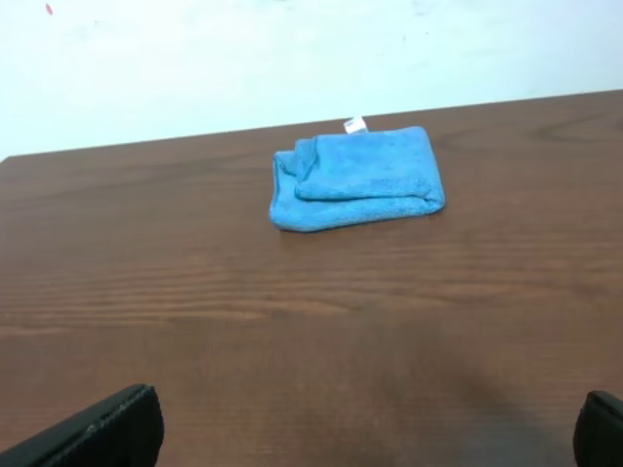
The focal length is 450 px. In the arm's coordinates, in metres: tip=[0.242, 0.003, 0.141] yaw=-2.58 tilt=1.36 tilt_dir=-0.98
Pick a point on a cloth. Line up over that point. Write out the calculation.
Cloth: pixel (353, 178)
Where the gripper would land: below the picture
Offset right in the picture ≈ -0.026 m
Offset up in the picture ≈ 0.317 m
Picture right, in the arm's axes = (cos(yaw), sin(yaw)) = (cos(-2.58), sin(-2.58)) = (-0.846, -0.533)
Picture up, in the arm's axes = (-sin(yaw), cos(yaw)) = (0.533, -0.846)
Move = offset right × picture right + offset up × picture up = -0.026 × (-0.846, -0.533) + 0.317 × (0.533, -0.846) = (0.191, -0.254) m
New position = tip + move = (0.242, 0.003) + (0.191, -0.254) = (0.433, -0.251) m
Distance to move = √(0.191² + (-0.254)²) = 0.318 m
Lined up already (within 0.02 m)? 0.318 ≥ 0.02, so no
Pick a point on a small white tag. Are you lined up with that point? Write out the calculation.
Small white tag: pixel (353, 125)
Where the gripper would land: below the picture
Offset right in the picture ≈ -0.029 m
Offset up in the picture ≈ 0.423 m
Picture right, in the arm's axes = (cos(yaw), sin(yaw)) = (cos(-2.58), sin(-2.58)) = (-0.846, -0.533)
Picture up, in the arm's axes = (-sin(yaw), cos(yaw)) = (0.533, -0.846)
Move = offset right × picture right + offset up × picture up = -0.029 × (-0.846, -0.533) + 0.423 × (0.533, -0.846) = (0.250, -0.342) m
New position = tip + move = (0.242, 0.003) + (0.250, -0.342) = (0.492, -0.339) m
Distance to move = √(0.250² + (-0.342)²) = 0.424 m
Lined up (within 0.02 m)? 0.424 ≥ 0.02, so no
